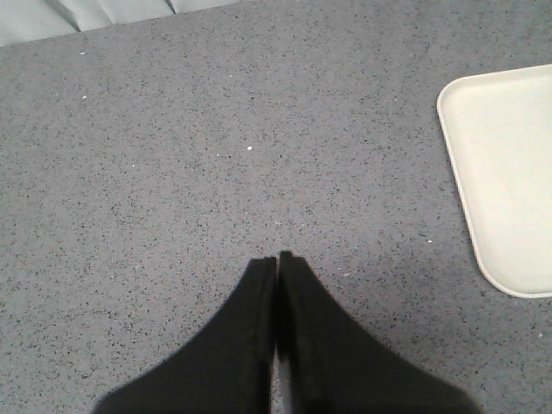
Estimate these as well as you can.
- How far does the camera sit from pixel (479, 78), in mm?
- Roughly 429 millimetres.
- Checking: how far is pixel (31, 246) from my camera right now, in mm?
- 454 millimetres.
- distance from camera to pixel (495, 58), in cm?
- Estimated at 45.0 centimetres.
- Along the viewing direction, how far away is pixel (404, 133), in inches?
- Somewhere near 17.0 inches.
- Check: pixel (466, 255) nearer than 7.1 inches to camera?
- No
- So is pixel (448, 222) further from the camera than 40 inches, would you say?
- No
